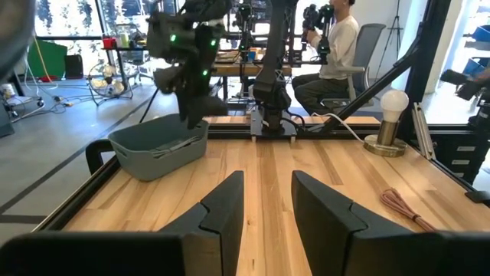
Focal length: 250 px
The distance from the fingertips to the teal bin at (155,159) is 17.1 inches.
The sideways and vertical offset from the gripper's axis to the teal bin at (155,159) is 7.6 inches to the left and 5.9 inches down.
